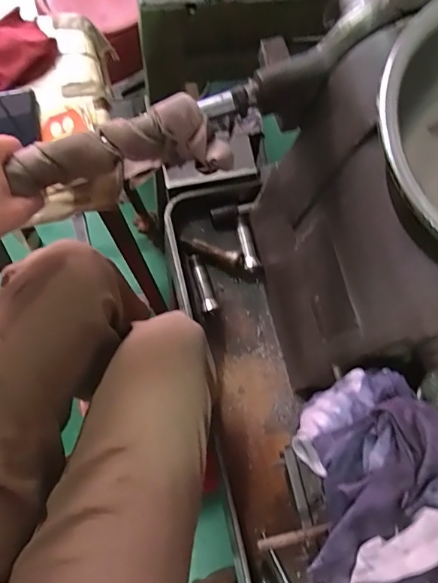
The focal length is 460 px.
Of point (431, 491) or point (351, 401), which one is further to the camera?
point (351, 401)

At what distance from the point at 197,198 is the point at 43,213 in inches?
8.04

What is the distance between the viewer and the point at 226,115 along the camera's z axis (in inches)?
15.67

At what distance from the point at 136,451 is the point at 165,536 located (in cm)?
7.0

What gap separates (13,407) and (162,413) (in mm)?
122

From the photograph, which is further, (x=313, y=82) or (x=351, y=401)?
(x=313, y=82)

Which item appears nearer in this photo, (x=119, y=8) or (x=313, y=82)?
(x=313, y=82)

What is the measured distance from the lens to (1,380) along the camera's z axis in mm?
354

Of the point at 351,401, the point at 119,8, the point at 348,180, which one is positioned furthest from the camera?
the point at 119,8

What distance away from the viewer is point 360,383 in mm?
337

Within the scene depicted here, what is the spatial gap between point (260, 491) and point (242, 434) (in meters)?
0.07

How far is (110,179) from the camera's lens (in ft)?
2.07

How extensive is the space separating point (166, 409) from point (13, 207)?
0.655 feet

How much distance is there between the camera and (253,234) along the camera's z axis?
1.934 ft

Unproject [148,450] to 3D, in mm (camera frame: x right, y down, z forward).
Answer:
(-58, 130, 360)

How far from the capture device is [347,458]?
294 mm

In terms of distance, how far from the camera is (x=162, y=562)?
33.5cm

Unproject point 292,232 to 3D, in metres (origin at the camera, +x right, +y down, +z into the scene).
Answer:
(0.071, -0.056, 0.473)

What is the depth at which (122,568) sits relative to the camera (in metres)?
0.32

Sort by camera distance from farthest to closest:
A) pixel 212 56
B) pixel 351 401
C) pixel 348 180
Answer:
pixel 212 56 → pixel 348 180 → pixel 351 401

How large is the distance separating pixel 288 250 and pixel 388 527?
29.4 cm

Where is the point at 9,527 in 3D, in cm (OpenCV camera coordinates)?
(-17.5, 19.7, 35.2)

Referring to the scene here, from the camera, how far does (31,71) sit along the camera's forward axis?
651mm
